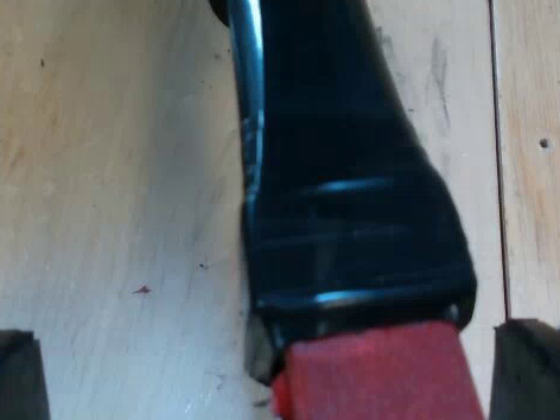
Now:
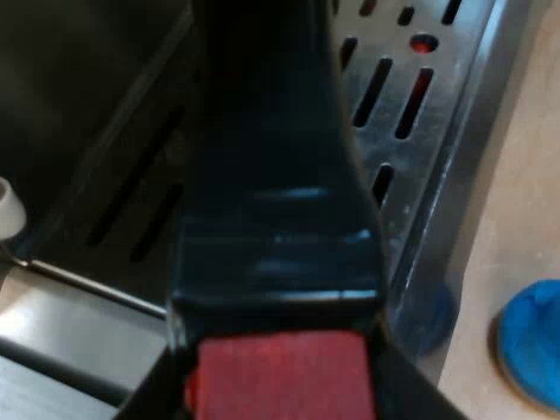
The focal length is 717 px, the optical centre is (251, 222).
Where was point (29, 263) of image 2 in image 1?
out of view
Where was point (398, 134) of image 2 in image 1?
out of view
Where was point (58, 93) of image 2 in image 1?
out of view
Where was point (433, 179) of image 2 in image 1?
out of view
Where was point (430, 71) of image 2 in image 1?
out of view
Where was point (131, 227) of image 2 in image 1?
out of view
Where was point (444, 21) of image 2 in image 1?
out of view
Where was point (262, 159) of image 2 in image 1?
moved
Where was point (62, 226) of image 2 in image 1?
out of view
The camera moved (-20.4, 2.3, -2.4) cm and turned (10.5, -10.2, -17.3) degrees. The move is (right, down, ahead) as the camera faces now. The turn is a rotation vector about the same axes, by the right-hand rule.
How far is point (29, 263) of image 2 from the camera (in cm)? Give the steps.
Same point in image 1: out of view, so can't triangulate
Depth ≈ 22.9 cm
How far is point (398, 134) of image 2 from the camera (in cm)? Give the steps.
Same point in image 1: out of view, so can't triangulate
Depth ≈ 25.6 cm
